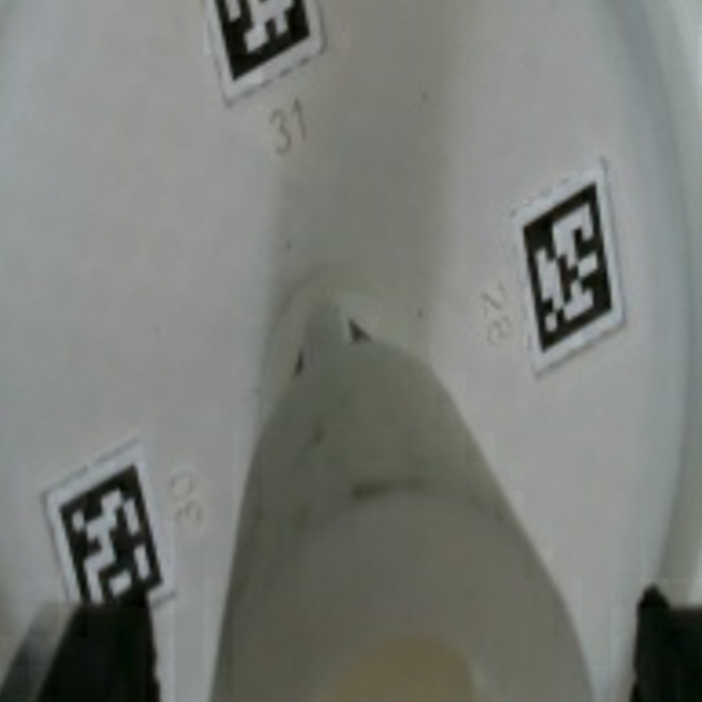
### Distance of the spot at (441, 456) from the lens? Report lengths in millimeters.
About 64 mm from the camera.

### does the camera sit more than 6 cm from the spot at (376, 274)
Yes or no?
yes

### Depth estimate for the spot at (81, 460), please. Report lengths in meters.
It's about 0.145 m away.

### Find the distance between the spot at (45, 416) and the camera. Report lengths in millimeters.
Depth: 143 mm.

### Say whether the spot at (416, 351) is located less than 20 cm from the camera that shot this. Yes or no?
yes

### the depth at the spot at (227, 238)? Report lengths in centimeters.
Somewhere near 14.2 cm.

